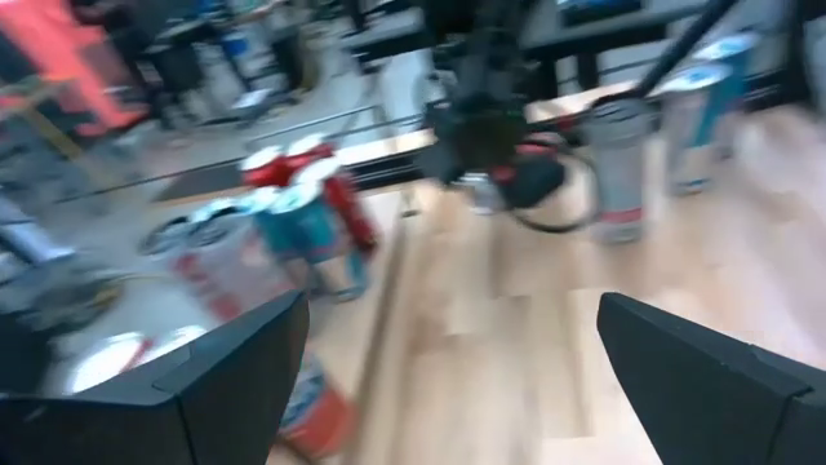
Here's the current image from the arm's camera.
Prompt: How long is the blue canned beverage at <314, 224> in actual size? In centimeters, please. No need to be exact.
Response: 14 cm.

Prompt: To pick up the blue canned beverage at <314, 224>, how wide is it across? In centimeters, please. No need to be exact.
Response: 5 cm.

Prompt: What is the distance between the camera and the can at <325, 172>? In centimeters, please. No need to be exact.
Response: 46 cm.

